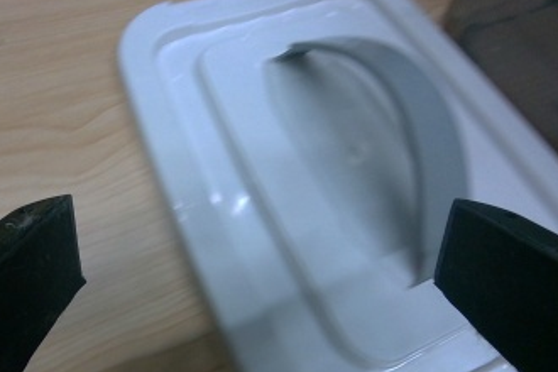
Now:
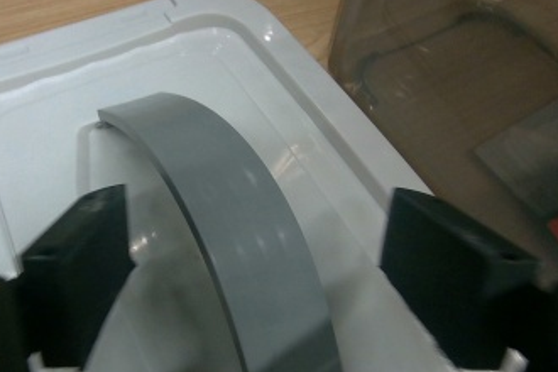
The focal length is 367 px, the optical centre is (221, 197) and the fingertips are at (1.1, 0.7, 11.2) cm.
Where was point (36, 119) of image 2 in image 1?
[229, 52]
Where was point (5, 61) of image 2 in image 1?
[202, 10]
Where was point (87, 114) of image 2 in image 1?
[264, 51]
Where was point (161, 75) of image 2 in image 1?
[316, 29]
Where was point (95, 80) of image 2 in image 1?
[266, 29]
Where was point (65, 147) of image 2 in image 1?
[253, 73]
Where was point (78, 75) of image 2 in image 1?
[253, 24]
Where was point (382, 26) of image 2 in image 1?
[490, 1]
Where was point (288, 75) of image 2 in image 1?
[413, 34]
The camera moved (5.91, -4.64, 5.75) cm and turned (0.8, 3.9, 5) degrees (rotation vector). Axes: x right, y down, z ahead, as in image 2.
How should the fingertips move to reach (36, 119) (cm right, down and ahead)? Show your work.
Match in image 1: (229, 52)
Lens distortion: small
With the camera's turn undone = (229, 52) rotated by (-0.8, -3.9, -5) degrees = (192, 59)
Disparity in x = 192 - 36 = 156 px
Pixels from centre = 192 - 221 = -29 px
Depth = (focal length * move right - pixels from centre * move ahead) / disparity = (367 * 5.91 - (-29) * 5.75) / 156 = (2168.97 - (-166.75)) / 156 = 2335.72 / 156 = 15.0 cm
Right of the camera = (x - centre x) * depth / focal length = (36 - 221) * 15.0 / 367 = -7.6 cm
Down from the camera = (y - centre y) * depth / focal length = (119 - 197) * 15.0 / 367 = -3.2 cm
From the fingertips = (right, down, depth) - fingertips = (-7.6, -3.2, 15.0) - (1.1, 0.7, 11.2) = (-8.7, -3.9, 3.8) cm
Between the fingers? no
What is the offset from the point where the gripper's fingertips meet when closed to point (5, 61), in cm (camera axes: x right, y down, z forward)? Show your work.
Match in image 1: (202, 10)
Lens distortion: small
With the camera's turn undone = (202, 10) rotated by (-0.8, -3.9, -5) degrees = (161, 19)
Disparity in x = 161 - 5 = 156 px
Pixels from centre = 161 - 221 = -60 px
Depth = (focal length * move right - pixels from centre * move ahead) / disparity = (367 * 5.91 - (-60) * 5.75) / 156 = (2168.97 - (-345)) / 156 = 2513.97 / 156 = 16.1 cm
Right of the camera = (x - centre x) * depth / focal length = (5 - 221) * 16.1 / 367 = -9.5 cm
Down from the camera = (y - centre y) * depth / focal length = (61 - 197) * 16.1 / 367 = -6.0 cm
From the fingertips = (right, down, depth) - fingertips = (-9.5, -6.0, 16.1) - (1.1, 0.7, 11.2) = (-10.6, -6.7, 4.9) cm
Between the fingers? no
